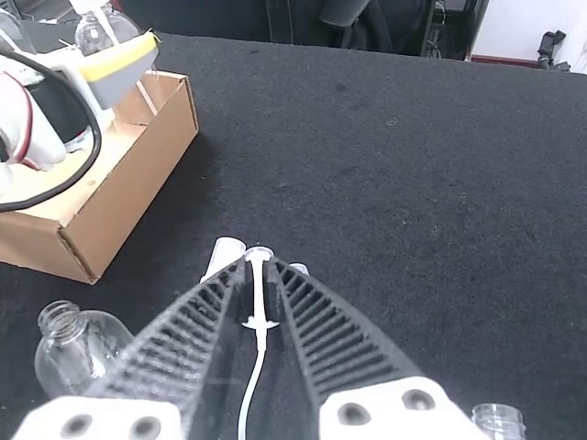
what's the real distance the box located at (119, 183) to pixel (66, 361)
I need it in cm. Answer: 10.3 cm
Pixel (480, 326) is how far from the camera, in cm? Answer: 21.7 cm
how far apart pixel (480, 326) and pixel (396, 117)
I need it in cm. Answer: 18.1 cm
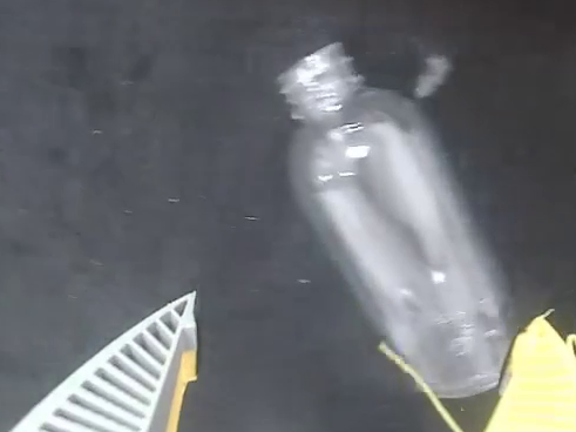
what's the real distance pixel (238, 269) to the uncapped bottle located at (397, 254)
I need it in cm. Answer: 5.6 cm
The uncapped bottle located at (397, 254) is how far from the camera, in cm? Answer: 18.8 cm
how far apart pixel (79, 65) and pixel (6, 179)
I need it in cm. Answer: 4.7 cm
